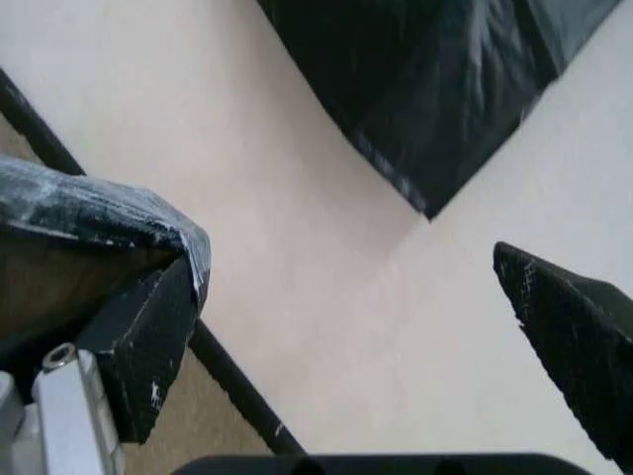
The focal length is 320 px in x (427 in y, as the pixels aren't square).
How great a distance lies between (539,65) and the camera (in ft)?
0.656

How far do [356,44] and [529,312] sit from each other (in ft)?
0.516

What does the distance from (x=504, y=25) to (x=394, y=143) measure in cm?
8.0

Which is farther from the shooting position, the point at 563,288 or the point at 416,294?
the point at 416,294

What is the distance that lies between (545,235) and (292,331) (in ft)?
0.960

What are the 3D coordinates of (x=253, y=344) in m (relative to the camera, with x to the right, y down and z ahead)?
(-0.088, 0.114, 0.470)

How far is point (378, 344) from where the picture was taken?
382 millimetres

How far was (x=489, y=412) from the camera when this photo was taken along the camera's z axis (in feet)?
1.163

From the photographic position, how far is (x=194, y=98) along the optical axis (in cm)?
35.8

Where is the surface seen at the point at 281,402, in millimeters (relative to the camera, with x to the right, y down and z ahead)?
(-50, 186, 492)

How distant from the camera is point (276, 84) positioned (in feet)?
1.044

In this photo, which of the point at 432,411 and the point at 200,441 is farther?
the point at 200,441

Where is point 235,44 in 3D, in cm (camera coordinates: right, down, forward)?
(-7.8, -14.7, 31.9)

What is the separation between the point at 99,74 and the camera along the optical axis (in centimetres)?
39.6

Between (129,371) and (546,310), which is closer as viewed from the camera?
(129,371)

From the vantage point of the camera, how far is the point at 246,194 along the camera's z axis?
1.242 feet

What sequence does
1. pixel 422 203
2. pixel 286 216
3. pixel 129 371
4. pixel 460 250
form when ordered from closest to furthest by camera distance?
pixel 129 371
pixel 422 203
pixel 460 250
pixel 286 216

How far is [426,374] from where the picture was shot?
370 mm

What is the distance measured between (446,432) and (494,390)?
0.253 feet

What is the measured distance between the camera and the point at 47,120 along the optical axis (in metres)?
0.462

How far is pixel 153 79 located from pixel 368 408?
405 millimetres

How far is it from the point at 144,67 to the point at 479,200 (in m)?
0.374

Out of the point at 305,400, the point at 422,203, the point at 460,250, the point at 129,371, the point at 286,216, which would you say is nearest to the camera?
the point at 129,371
